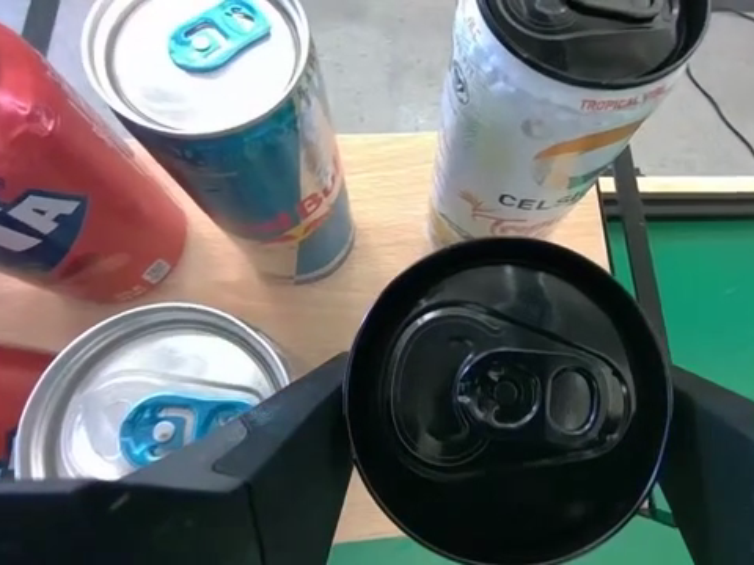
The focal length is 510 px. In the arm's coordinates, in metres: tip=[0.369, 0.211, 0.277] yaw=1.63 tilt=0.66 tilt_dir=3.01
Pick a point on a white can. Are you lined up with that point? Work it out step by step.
White can: at (550, 142)
Where the gripper would land if lowered vertically: (499, 376)
Gap right in the picture ≈ 0.014 m
Gap up in the picture ≈ 0.057 m
Picture right, in the arm's axes = (cos(yaw), sin(yaw)) = (cos(1.63), sin(1.63)) = (-0.059, 0.998)
Picture up, in the arm's axes = (-sin(yaw), cos(yaw)) = (-0.998, -0.059)
Move = gap right × picture right + gap up × picture up = 0.014 × (-0.059, 0.998) + 0.057 × (-0.998, -0.059) = (-0.058, 0.011) m
New position = tip + move = (0.369, 0.211) + (-0.058, 0.011) = (0.311, 0.222) m
Distance to move = √((-0.058)² + 0.011²) = 0.059 m
Lined up (within 0.02 m)? 0.059 ≥ 0.02, so no
